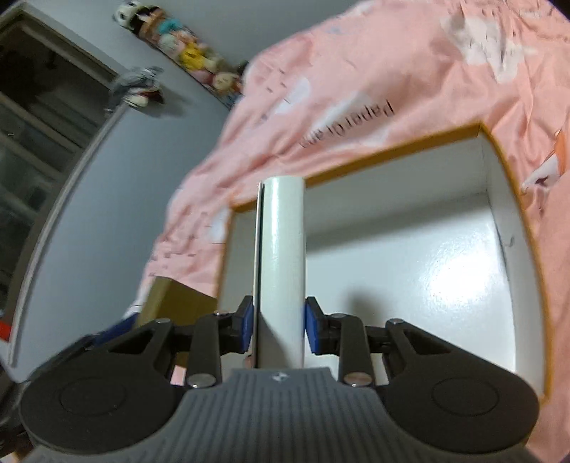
farther from viewpoint the orange box at x=427, y=270 vs the gold box at x=177, y=303: The orange box.
farther from viewpoint point x=446, y=133 vs the slim white box at x=283, y=263: Point x=446, y=133.
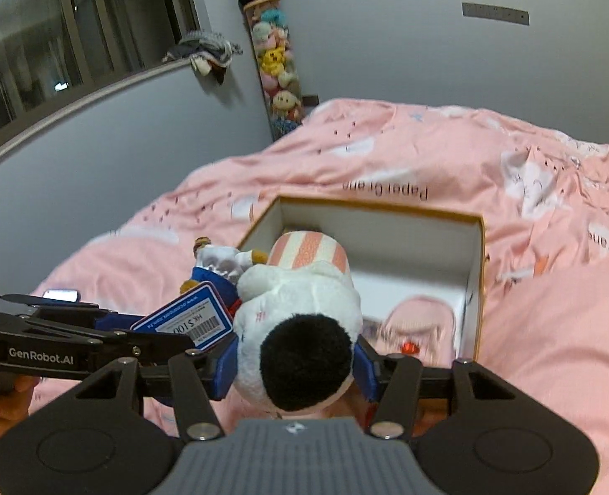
farther from viewpoint point x=137, y=375 vs point x=317, y=175: Point x=317, y=175.
farther from viewpoint point x=370, y=166 vs point x=418, y=37: Point x=418, y=37.
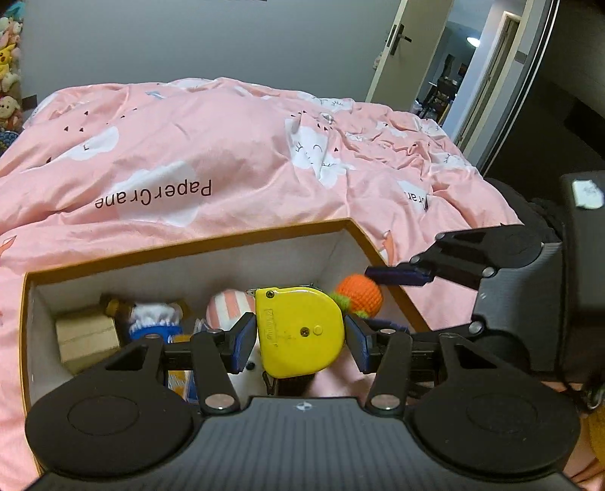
farther from viewpoint the bed at x=235, y=150 vs point x=301, y=308: The bed at x=235, y=150.
farther from viewpoint point x=275, y=305 vs the open orange-rimmed box at x=188, y=246: The open orange-rimmed box at x=188, y=246.
